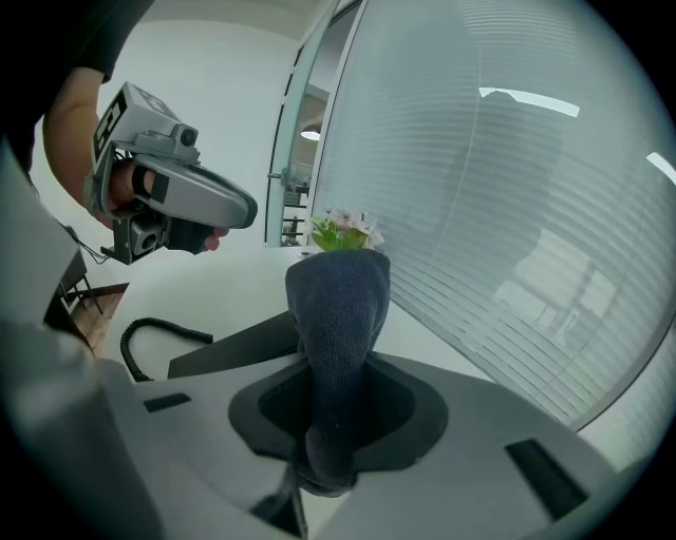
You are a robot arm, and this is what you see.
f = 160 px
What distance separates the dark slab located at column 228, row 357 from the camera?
About 13.2 centimetres
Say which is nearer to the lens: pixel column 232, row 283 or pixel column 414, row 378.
Pixel column 414, row 378
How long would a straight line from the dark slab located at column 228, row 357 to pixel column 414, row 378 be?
About 16.8 centimetres
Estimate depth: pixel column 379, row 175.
About 40.3 centimetres
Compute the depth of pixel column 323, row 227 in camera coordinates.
About 39.0 centimetres
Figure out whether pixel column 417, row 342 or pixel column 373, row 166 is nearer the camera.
Pixel column 417, row 342
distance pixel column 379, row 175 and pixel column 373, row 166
About 4.1 centimetres
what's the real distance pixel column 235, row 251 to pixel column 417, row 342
About 56.7 centimetres
